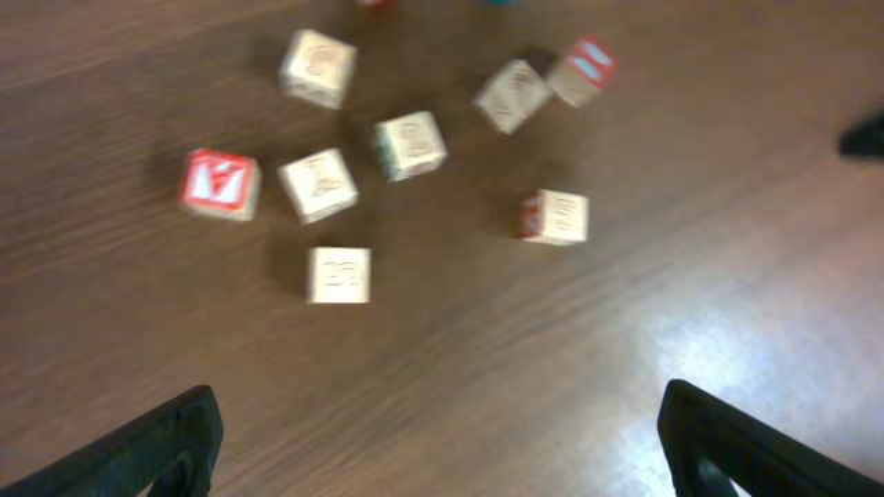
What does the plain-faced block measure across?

About 34 mm

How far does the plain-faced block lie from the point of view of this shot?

About 249 mm

